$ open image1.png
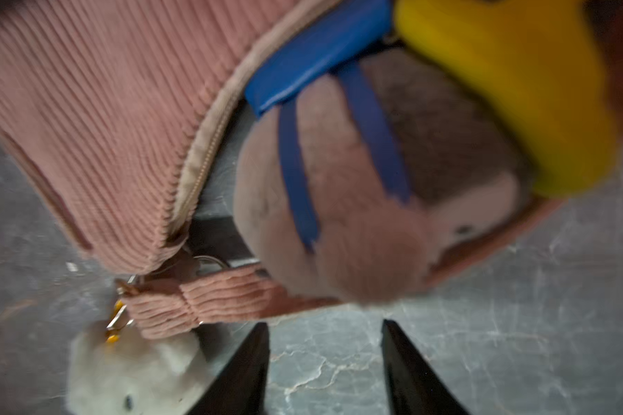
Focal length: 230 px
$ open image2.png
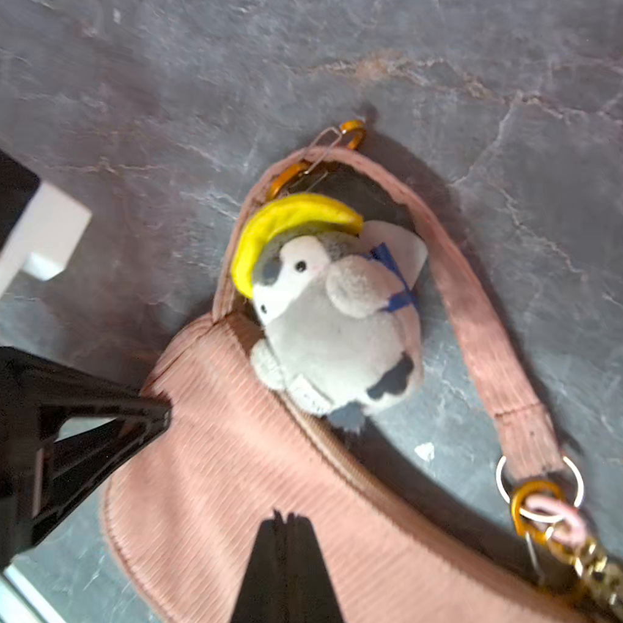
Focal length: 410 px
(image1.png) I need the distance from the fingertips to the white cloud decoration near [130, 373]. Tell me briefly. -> Roughly 106 mm.
